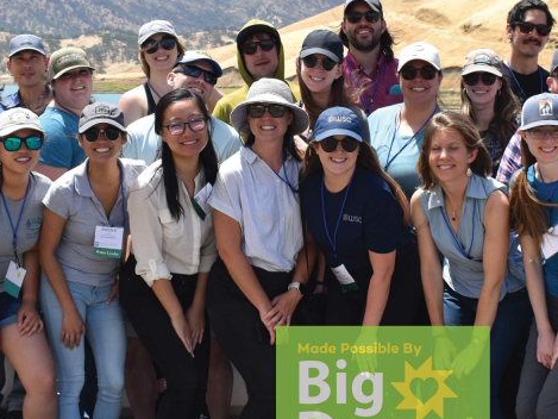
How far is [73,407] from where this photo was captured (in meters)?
4.09

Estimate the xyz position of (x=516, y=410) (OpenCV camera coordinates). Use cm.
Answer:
(112, 95, 359)

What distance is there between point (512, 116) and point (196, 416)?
2.36 meters

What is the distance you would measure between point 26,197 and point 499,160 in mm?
2541

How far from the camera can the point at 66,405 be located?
409 centimetres

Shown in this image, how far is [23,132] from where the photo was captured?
391cm

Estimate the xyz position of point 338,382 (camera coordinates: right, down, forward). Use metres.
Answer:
(0.28, 0.82, 3.66)

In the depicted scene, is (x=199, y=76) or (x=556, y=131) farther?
(x=199, y=76)

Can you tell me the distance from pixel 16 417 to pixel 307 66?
9.17 feet

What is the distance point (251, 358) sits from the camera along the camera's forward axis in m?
3.95

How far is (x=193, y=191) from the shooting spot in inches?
160

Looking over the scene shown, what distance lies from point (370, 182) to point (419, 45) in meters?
0.97

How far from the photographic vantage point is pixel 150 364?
4585mm

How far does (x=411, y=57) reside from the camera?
427 centimetres

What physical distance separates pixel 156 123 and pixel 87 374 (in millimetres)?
1524

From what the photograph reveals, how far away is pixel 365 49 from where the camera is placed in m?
5.08

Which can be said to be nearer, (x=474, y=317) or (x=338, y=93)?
(x=474, y=317)

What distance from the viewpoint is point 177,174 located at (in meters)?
4.02

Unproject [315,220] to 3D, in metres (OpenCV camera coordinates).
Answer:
(0.19, 0.06, 3.88)

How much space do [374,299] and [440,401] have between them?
57 centimetres

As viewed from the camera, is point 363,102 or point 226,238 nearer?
point 226,238
